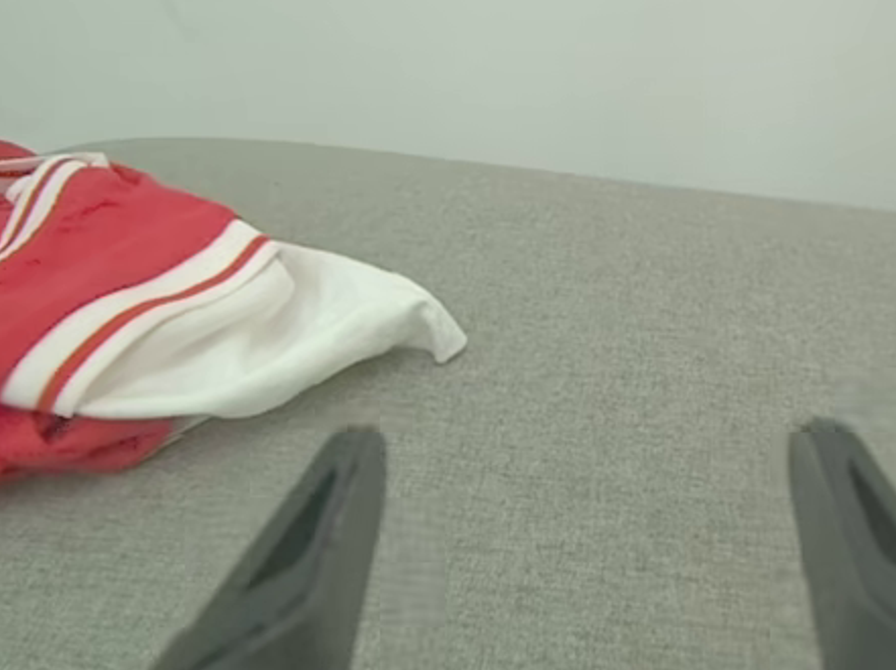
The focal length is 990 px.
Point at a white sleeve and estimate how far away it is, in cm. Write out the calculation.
Position in the image: (218, 356)
Edge pixels: (5, 398), (411, 282)
Apparent size = sqrt((411 - 5)^2 + (398 - 282)^2) = 422 px
True size ≈ 11.4 cm
Depth = focal length * true size / apparent size = 990 * 11.4 / 422 = 26.7 cm
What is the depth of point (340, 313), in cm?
29.1
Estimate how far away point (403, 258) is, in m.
0.38
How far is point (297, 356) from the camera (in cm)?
27.6
